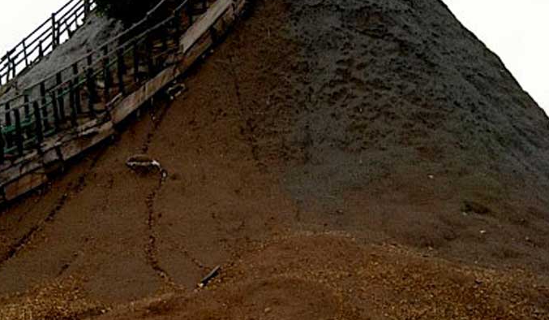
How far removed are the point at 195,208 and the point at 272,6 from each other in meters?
6.26

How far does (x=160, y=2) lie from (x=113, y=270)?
286 inches

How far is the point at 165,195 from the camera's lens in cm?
1310

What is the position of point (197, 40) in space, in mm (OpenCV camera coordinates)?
(-1509, -2343, 16236)

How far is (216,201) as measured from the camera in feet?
42.4

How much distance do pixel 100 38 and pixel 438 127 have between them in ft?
26.3

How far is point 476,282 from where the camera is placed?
10324mm

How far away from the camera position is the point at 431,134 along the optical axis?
14759 mm

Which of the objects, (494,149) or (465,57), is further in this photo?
(465,57)

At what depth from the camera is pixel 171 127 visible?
580 inches

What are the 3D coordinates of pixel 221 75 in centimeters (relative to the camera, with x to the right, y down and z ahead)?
(-101, -162, 1591)

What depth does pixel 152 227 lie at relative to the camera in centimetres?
1235

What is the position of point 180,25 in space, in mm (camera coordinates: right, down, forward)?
(-1885, -2689, 16581)

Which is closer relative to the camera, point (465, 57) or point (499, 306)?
point (499, 306)

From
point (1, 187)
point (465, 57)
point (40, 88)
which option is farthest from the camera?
point (465, 57)

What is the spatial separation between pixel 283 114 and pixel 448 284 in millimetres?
5762

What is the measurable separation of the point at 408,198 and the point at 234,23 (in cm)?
589

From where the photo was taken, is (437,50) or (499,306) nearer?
(499,306)

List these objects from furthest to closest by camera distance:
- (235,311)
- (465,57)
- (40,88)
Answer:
1. (465,57)
2. (40,88)
3. (235,311)

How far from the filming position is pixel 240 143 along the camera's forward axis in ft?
47.4

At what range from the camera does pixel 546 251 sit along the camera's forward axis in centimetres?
1237

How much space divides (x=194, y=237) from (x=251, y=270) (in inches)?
62.4

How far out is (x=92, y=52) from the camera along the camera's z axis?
14.3m
